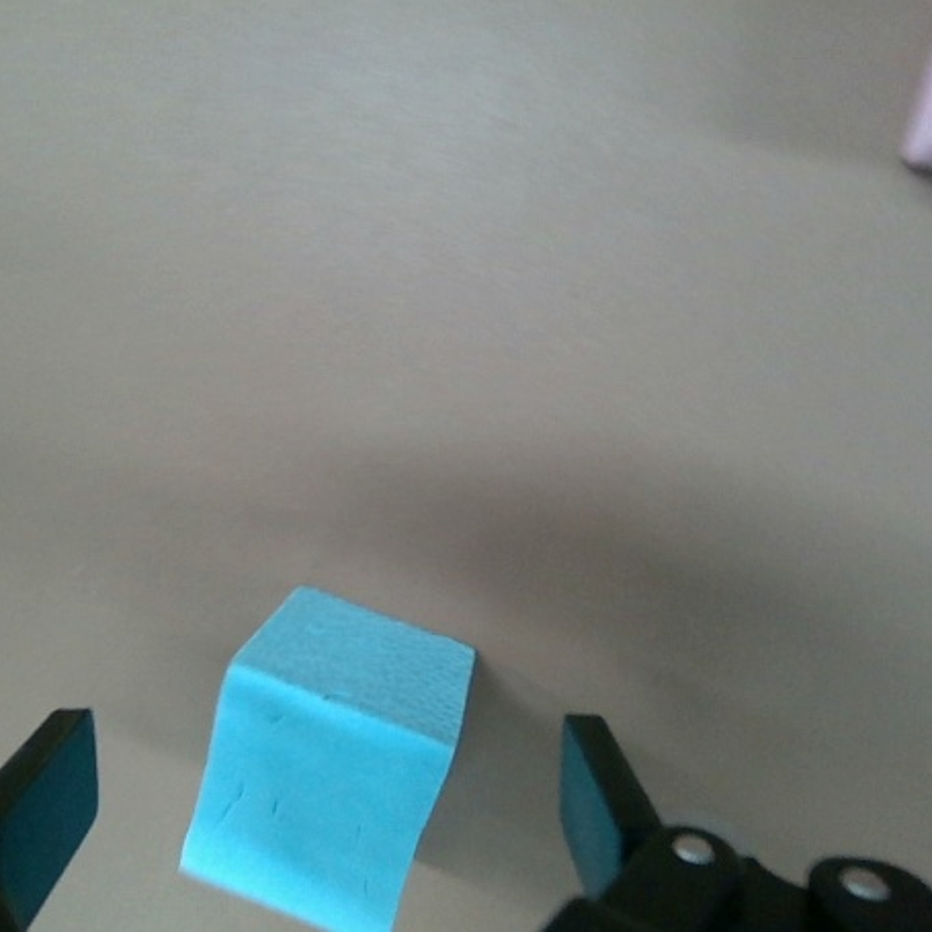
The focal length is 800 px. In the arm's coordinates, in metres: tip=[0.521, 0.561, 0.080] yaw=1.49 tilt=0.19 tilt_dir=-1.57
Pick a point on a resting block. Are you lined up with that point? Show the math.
Resting block: pixel (339, 715)
Where the gripper would land: (406, 593)
Offset right in the picture: about -0.008 m
Offset up in the picture: about -0.013 m
Picture right, in the arm's axes = (cos(yaw), sin(yaw)) = (cos(1.49), sin(1.49)) = (0.081, 0.997)
Picture up, in the arm's axes = (-sin(yaw), cos(yaw)) = (-0.997, 0.081)
Move = offset right * picture right + offset up * picture up = -0.008 * (0.081, 0.997) + (-0.013) * (-0.997, 0.081) = (0.012, -0.009) m
Target = tip + move = (0.521, 0.561) + (0.012, -0.009) = (0.533, 0.552) m
Distance to move = sqrt(0.012^2 + (-0.009)^2) = 0.015 m
Lined up (within 0.02 m)? 0.015 < 0.02, so yes
